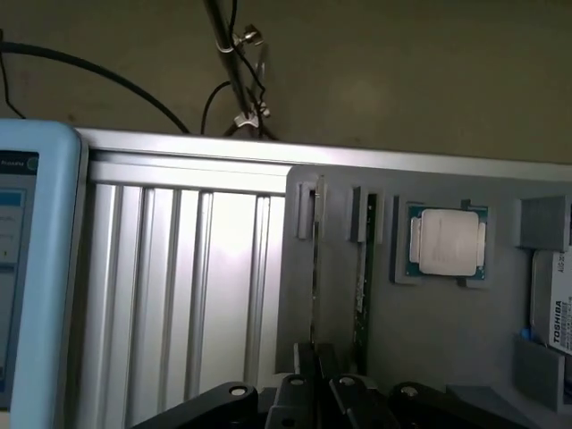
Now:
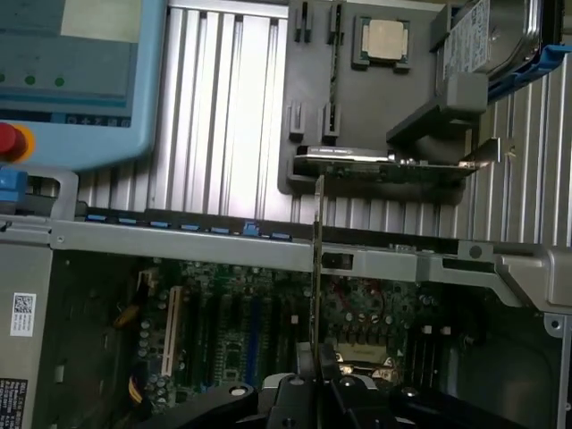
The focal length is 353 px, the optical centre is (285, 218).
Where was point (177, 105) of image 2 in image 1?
[107, 343]
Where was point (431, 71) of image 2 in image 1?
[521, 281]
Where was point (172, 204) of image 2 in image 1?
out of view
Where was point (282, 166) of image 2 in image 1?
out of view
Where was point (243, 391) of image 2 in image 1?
on the gripper
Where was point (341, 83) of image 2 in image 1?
[374, 308]
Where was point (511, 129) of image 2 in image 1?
out of view
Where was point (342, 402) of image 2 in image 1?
on the gripper
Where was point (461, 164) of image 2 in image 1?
out of view
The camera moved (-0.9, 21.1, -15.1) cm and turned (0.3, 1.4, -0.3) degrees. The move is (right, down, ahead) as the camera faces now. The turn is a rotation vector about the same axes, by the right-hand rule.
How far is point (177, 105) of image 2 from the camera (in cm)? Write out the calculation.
Match in image 1: (107, 343)
Lens distortion: small
Corrected for the turn = (107, 343) rotated by (-0.3, -1.4, 0.3) degrees = (95, 346)
Disparity in y = 346 - 105 = 241 px
Pixels from centre = 346 - 218 = 128 px
Depth = (focal length * move down - pixels from centre * move ahead) / disparity = (353 * 21.1 - 128 * (-15.1)) / 241 = (7448.3 - (-1932.8)) / 241 = 9381.1 / 241 = 38.9 cm
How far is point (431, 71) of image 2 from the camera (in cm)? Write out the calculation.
Match in image 1: (521, 281)
Lens distortion: small
Corrected for the turn = (521, 281) rotated by (-0.3, -1.4, 0.3) degrees = (509, 283)
Disparity in y = 283 - 71 = 212 px
Pixels from centre = 283 - 218 = 65 px
Depth = (focal length * move down - pixels from centre * move ahead) / disparity = (353 * 21.1 - 65 * (-15.1)) / 212 = (7448.3 - (-981.5)) / 212 = 8429.8 / 212 = 39.8 cm
